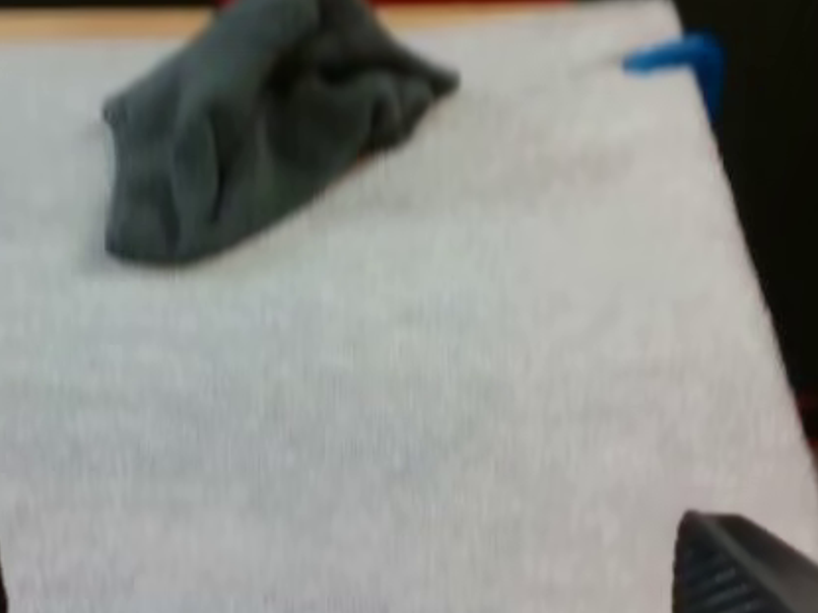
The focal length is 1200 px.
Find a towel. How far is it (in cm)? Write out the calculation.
Location: (294, 85)
Edge pixels: (107, 241), (378, 20)
Size in pixels = sqrt((378 - 107)**2 + (241 - 20)**2) = 350 px
Physical size ~ 17.3 cm
Depth = focal length * physical size / size in pixels = 1200 * 17.3 / 350 = 59.3 cm
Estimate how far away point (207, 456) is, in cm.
47.2
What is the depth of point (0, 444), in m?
0.485
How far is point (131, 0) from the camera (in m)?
0.923
